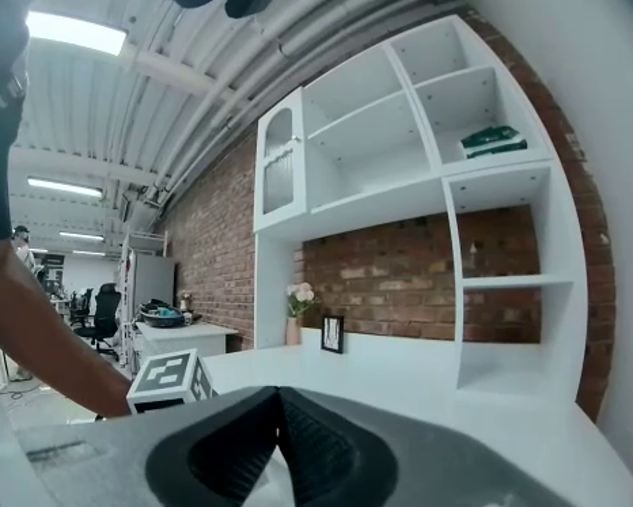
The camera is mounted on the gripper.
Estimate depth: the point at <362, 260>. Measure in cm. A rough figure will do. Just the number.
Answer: 94
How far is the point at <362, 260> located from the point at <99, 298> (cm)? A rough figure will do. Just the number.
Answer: 353
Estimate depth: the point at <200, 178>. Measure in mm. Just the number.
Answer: 2385
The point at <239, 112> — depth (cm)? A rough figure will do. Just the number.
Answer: 164
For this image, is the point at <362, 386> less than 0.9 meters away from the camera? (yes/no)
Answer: Yes.
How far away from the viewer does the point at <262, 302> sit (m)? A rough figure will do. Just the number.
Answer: 0.87
